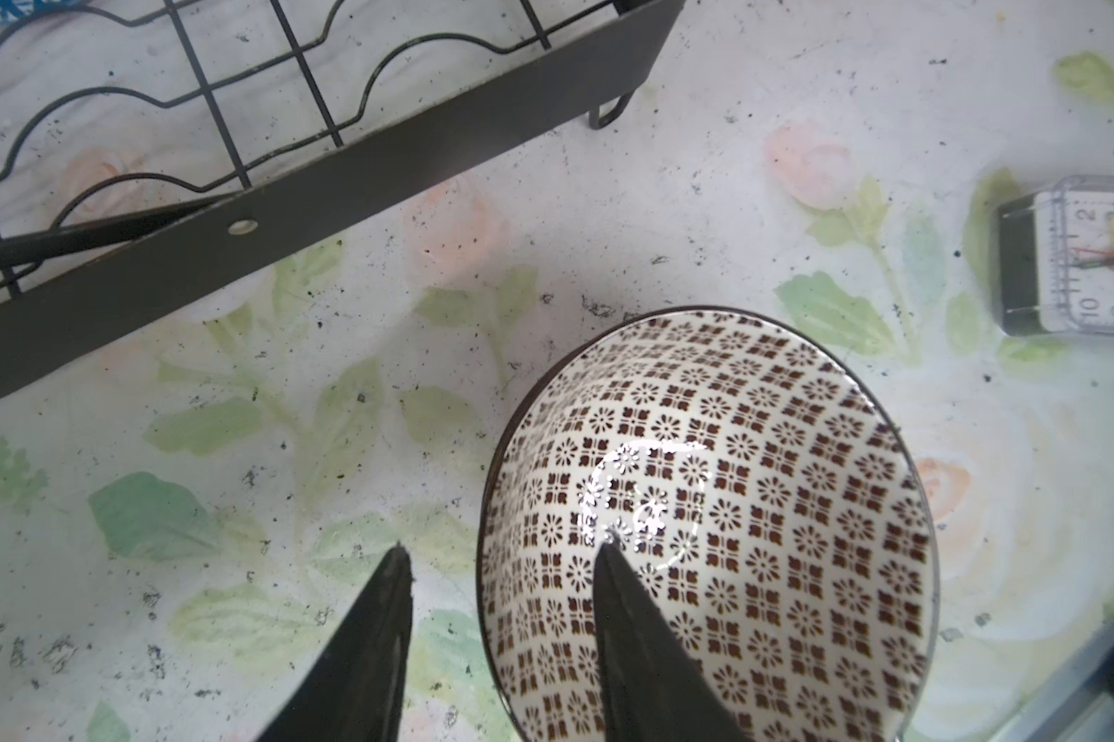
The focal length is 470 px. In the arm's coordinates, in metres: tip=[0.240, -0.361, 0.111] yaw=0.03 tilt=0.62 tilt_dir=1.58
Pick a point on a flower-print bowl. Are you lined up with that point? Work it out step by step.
Flower-print bowl: at (756, 485)
Spot straight below the gripper: (498, 536)
Offset right in the picture ≈ 0.087 m
Offset up in the picture ≈ 0.005 m
Picture right, in the arm's axes = (cos(yaw), sin(yaw)) = (cos(0.03), sin(0.03)) = (1.000, 0.030)
Picture up, in the arm's axes = (-sin(yaw), cos(yaw)) = (-0.030, 1.000)
Move = offset right · picture right + offset up · picture up = 0.087 · (1.000, 0.030) + 0.005 · (-0.030, 1.000) = (0.087, 0.008) m
New position = tip + move = (0.240, -0.361) + (0.087, 0.008) = (0.327, -0.353) m
Length of the move = √(0.087² + 0.008²) = 0.087 m
Lined up (within 0.02 m)? 0.087 ≥ 0.02, so no
